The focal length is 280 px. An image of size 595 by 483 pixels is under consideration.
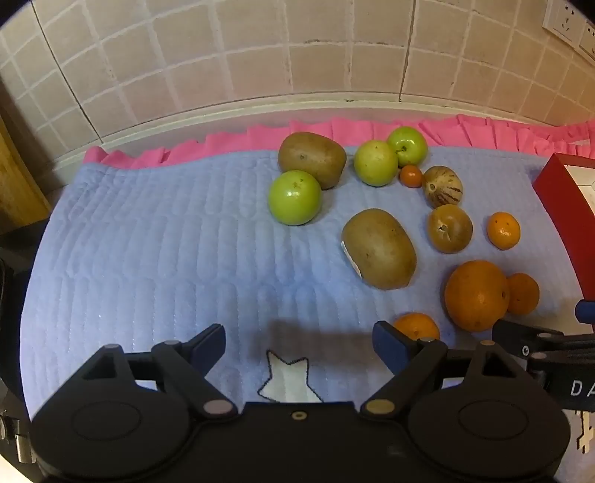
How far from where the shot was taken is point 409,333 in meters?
0.180

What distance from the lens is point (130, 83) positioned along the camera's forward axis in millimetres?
256

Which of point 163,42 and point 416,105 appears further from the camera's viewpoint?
point 416,105

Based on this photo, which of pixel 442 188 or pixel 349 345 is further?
pixel 442 188

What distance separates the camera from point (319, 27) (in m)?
0.229

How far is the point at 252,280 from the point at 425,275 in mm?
147

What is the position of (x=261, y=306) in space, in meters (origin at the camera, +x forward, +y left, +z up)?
(0.209, 0.028, -0.036)

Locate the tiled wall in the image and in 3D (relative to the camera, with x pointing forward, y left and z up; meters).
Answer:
(260,56), at (0.260, 0.043, 0.237)

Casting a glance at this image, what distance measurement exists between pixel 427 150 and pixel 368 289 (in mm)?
171

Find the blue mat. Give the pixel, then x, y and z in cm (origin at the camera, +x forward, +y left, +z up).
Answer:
(149,260), at (19.8, 11.7, -0.1)

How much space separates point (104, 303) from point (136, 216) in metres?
0.090

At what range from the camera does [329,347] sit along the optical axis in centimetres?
20.1

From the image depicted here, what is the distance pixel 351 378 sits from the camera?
0.189 meters

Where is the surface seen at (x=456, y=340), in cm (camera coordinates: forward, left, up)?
(19.6, -13.0, -6.7)

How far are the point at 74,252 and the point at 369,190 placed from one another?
289 millimetres

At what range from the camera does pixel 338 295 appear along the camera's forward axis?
0.721 feet

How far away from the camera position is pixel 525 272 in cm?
21.9

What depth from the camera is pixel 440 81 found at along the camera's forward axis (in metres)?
0.284

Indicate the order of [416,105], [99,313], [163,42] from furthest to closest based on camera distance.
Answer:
[416,105] → [163,42] → [99,313]
